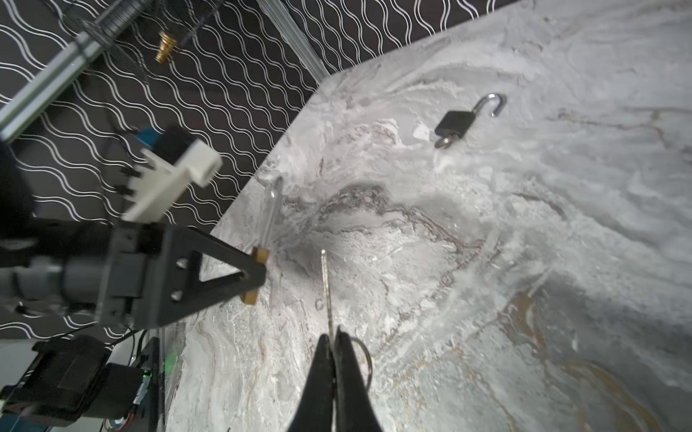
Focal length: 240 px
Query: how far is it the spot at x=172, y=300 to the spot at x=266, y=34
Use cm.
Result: 72.6 centimeters.
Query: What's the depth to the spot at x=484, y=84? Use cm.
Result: 28.6 centimeters.
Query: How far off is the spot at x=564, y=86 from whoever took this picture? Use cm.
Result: 21.8 centimeters.
